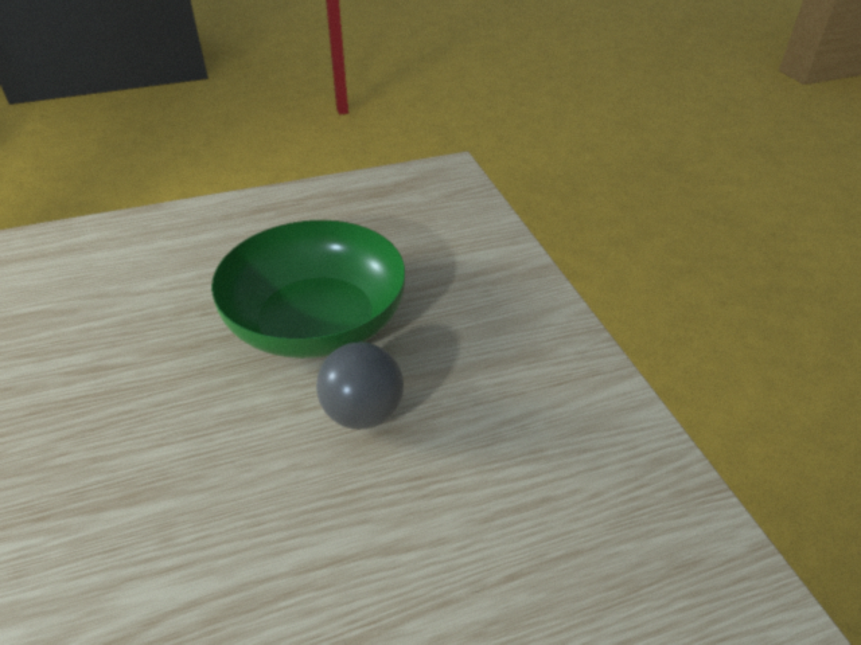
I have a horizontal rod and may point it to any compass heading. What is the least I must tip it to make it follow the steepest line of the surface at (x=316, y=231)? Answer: 80 deg
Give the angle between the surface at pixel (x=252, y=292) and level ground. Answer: 37 deg
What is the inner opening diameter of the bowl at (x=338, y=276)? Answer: 16.6 cm
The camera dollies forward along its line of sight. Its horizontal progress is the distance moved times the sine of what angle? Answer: 48 deg
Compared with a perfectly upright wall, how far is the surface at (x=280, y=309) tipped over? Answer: 90 deg
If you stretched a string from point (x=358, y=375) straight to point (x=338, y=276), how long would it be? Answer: 20.0 cm
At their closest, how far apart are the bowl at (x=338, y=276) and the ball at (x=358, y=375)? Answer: 1.3 cm
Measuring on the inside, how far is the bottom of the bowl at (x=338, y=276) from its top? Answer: 4.6 cm
